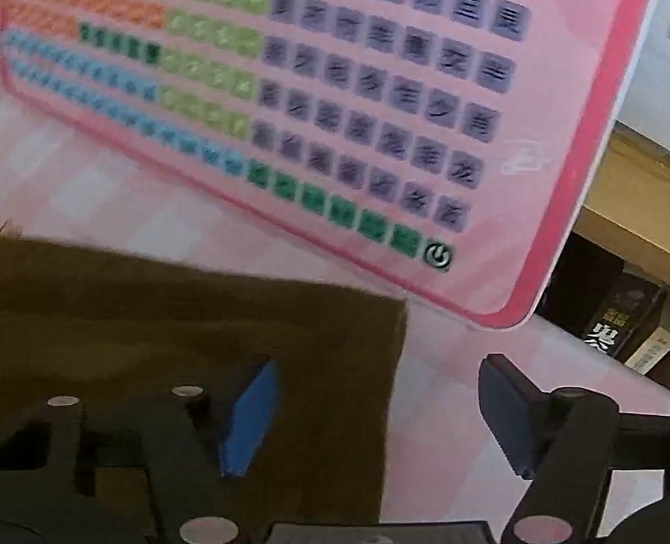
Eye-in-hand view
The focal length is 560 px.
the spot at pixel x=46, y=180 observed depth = 0.246 metres
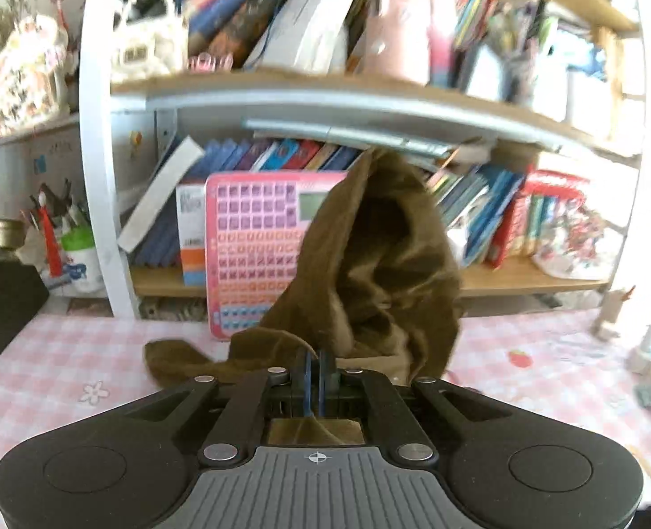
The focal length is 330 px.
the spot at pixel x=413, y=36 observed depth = 0.327 metres
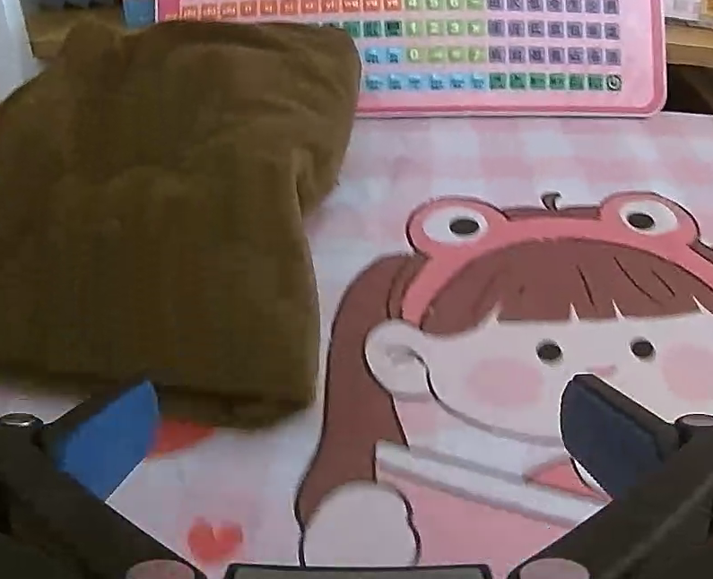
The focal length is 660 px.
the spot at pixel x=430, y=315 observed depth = 0.260 metres
